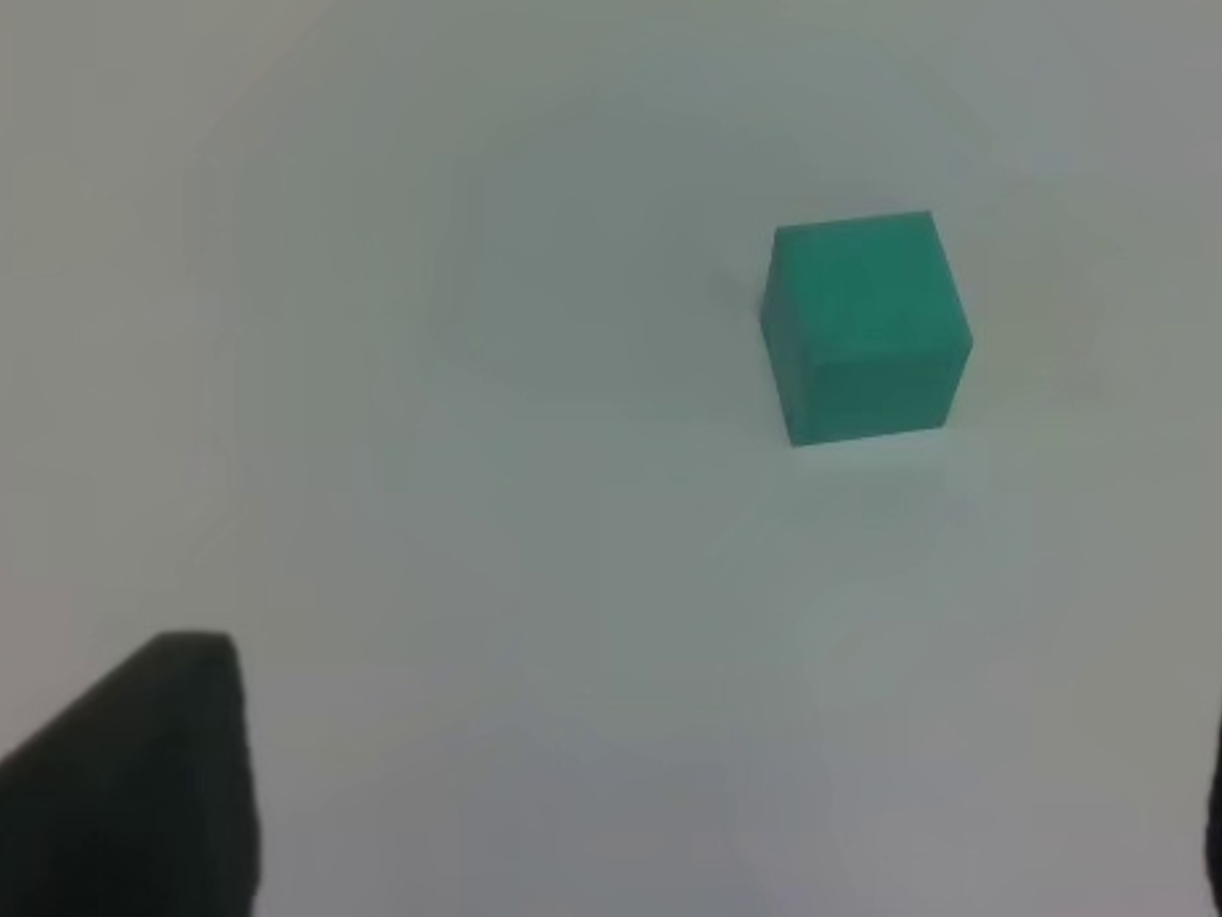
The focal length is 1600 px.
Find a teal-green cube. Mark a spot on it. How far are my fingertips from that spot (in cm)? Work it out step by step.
Where the fingertips would meet: pixel (750, 682), depth ≈ 12.4 cm
Teal-green cube: pixel (865, 327), depth ≈ 37.4 cm
Forward = object depth - fingertip depth = 37.4 - 12.4 = 25.0 cm
Right of the fingertips ≈ 3.4 cm
Down from the fingertips ≈ -2.2 cm
Distance = √(forward² + right² + down²) = √(25.0² + 3.4² + (-2.2)²) = 25.3 cm
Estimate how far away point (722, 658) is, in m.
0.366
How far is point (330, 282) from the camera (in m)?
0.415
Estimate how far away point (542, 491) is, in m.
0.386
